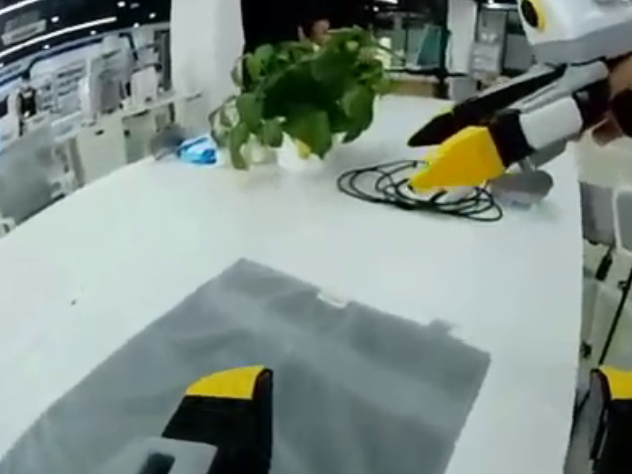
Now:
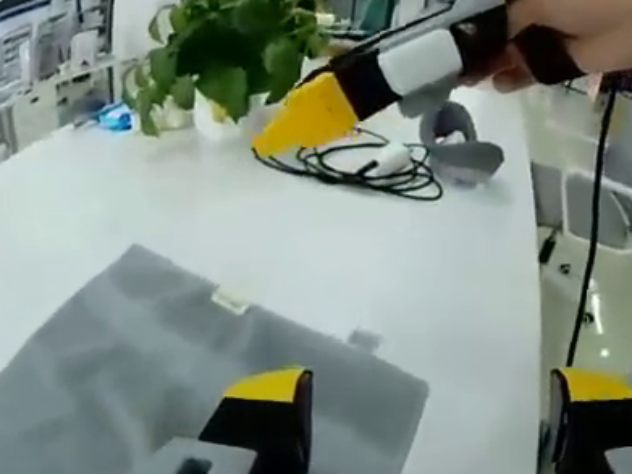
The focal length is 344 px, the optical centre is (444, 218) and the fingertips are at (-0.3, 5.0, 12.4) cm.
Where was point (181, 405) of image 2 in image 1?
[295, 373]
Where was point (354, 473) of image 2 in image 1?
[430, 417]
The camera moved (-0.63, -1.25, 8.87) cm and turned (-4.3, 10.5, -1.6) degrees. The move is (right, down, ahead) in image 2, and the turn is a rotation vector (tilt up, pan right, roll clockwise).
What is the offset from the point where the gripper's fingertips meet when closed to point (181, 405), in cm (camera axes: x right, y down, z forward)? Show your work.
Same point in image 1: (295, 373)
Lens distortion: too large to triangulate
Estimated depth ~ 15.5 cm
Right of the camera ~ -17.9 cm
Down from the camera ~ 12.7 cm
Offset = (right, down, depth) - fingertips = (-17.9, 12.7, 15.5) - (-0.3, 5.0, 12.4) = (-17.6, 7.7, 3.1) cm
Between the fingers? no
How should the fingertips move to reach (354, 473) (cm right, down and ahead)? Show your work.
Same point in image 1: (430, 417)
Lens distortion: too large to triangulate
Estimated depth ~ 16.1 cm
Right of the camera ~ -5.5 cm
Down from the camera ~ 15.5 cm
Offset = (right, down, depth) - fingertips = (-5.5, 15.5, 16.1) - (-0.3, 5.0, 12.4) = (-5.2, 10.5, 3.7) cm
Between the fingers? no
